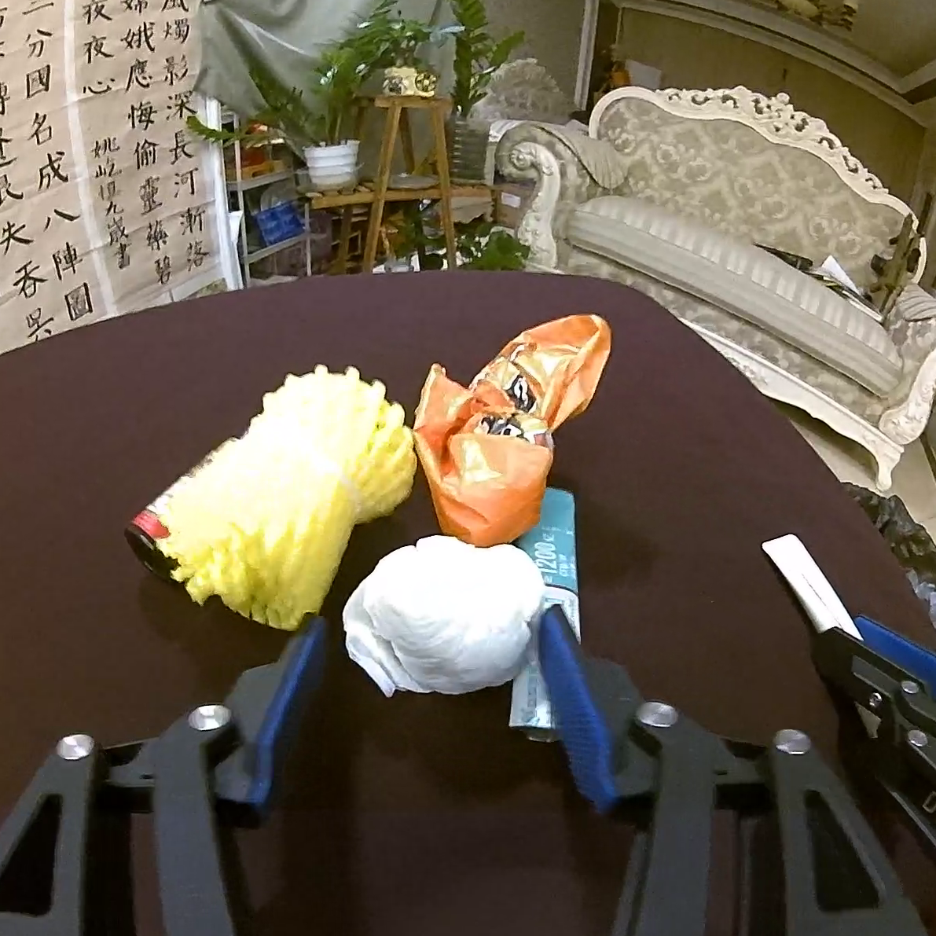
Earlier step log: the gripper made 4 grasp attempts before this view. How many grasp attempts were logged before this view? 4 attempts
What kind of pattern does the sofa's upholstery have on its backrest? The backrest is covered in a floral, damask-like pattern.
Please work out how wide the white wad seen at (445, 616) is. 0.049 m, roughly.
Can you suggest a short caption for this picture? Robot gripper reaching for a crumpled white bundle
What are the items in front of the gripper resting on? A dark brown tabletop
